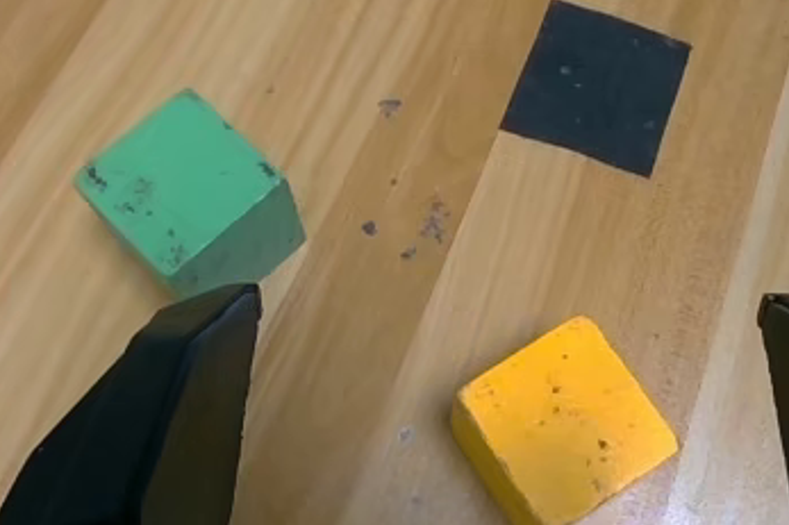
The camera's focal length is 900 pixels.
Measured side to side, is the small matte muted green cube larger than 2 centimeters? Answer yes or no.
Yes

